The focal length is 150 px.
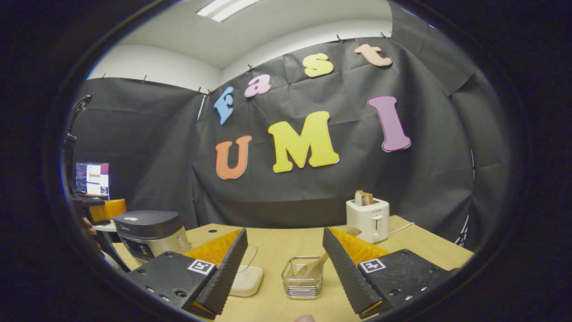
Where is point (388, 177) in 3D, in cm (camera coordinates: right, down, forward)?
(45.8, 7.0, 57.8)

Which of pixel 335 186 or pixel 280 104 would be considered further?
pixel 280 104

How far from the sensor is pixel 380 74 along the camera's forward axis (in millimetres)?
621

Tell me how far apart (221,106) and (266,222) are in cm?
99.5

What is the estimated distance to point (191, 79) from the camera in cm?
126.3

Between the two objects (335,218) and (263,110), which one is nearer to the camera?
(335,218)

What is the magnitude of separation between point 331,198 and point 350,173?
15.4 cm

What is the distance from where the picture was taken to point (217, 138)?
1.038m

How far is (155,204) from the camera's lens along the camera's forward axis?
0.695 m

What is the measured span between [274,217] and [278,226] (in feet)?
0.192

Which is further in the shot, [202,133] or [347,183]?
[202,133]

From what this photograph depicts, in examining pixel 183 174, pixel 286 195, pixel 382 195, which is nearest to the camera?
pixel 382 195

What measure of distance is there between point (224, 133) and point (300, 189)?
683 mm

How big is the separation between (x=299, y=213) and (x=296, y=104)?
2.161ft

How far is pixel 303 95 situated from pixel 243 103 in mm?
429

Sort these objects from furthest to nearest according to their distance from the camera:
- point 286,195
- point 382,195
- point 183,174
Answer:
point 183,174, point 286,195, point 382,195

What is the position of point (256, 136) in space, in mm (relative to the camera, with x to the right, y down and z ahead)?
(-172, -168, 892)

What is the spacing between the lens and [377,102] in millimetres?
631

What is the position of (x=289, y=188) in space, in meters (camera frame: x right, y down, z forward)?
(0.017, 0.153, 0.758)

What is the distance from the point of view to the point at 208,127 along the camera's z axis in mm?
1103

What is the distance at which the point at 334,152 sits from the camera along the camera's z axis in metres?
0.700

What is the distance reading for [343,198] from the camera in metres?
0.641

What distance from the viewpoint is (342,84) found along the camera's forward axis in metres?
0.737
